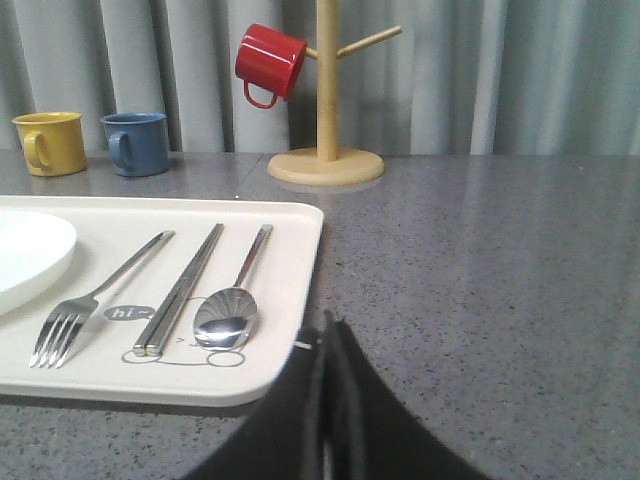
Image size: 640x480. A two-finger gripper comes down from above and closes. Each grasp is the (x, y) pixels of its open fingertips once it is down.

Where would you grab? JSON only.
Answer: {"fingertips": [[98, 282], [137, 285]]}

